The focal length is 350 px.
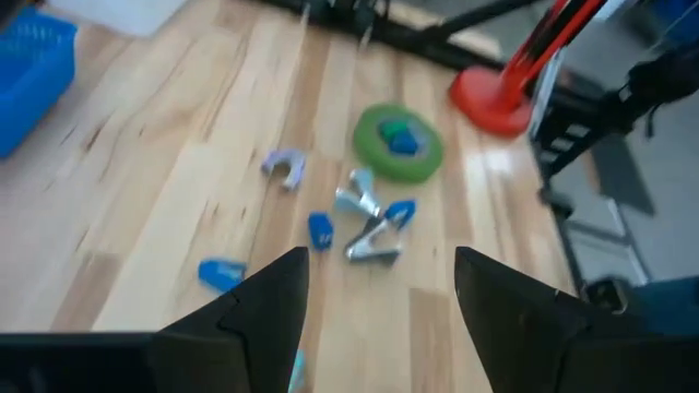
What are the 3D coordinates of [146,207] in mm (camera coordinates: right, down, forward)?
(-191, 8, 328)

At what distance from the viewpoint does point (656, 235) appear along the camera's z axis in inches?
82.73

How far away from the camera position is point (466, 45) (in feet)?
2.30

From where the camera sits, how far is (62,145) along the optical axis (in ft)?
1.10

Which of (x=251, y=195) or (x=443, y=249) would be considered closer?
(x=251, y=195)

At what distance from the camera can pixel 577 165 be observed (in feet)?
7.38

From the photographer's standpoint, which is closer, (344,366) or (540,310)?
(540,310)

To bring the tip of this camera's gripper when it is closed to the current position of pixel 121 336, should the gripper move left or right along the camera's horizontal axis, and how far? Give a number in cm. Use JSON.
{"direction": "left", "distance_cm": 3.3}

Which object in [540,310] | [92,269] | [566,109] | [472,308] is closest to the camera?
[540,310]

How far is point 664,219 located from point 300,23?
8.767 ft

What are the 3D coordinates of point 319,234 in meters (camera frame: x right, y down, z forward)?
(-0.032, 0.034, 0.348)

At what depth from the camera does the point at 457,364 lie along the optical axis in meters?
0.34

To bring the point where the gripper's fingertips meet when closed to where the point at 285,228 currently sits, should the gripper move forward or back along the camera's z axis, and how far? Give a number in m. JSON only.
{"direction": "forward", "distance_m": 0.253}

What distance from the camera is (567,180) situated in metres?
2.12

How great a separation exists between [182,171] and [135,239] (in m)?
0.08

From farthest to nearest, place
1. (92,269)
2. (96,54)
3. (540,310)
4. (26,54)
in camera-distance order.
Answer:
(96,54)
(26,54)
(92,269)
(540,310)

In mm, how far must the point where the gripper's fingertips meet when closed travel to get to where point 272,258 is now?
250

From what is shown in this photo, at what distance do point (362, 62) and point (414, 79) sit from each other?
9.4 cm

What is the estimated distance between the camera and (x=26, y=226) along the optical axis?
0.940 ft

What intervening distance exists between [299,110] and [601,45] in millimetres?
4251

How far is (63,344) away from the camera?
3.5 cm

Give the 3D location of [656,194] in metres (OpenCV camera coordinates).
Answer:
(2.070, -0.034, 2.371)

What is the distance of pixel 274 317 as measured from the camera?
0.07 metres

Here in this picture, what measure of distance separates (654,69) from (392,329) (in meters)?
0.71

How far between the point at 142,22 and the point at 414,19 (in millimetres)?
499

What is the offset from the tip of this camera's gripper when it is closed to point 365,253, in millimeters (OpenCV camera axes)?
(4, 36, 249)

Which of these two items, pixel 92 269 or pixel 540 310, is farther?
pixel 92 269
